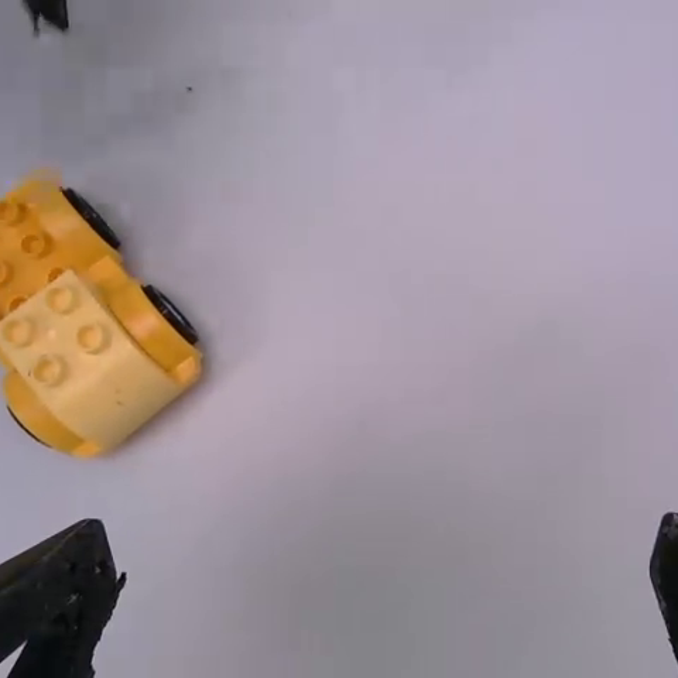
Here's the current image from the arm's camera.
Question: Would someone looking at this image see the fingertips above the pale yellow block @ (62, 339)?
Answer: No

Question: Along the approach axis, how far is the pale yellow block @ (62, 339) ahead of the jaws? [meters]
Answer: 0.084 meters

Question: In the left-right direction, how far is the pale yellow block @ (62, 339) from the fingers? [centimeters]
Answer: Left 10.0 centimeters

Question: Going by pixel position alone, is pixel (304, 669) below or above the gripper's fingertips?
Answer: Below

